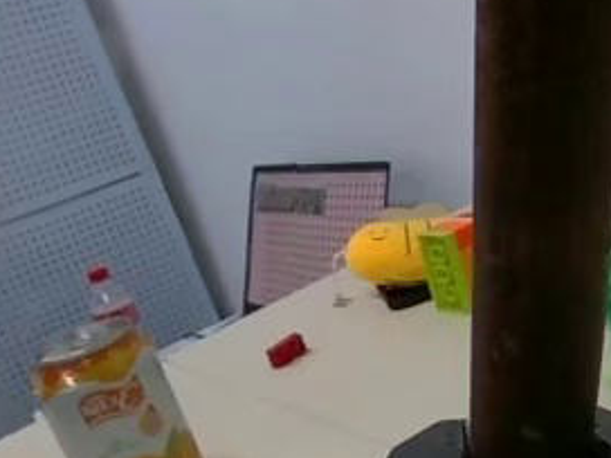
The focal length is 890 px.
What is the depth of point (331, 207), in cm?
102.9
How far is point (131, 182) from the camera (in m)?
1.45
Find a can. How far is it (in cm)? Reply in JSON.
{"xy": [104, 389], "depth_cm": 44.8}
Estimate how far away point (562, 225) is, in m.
0.07
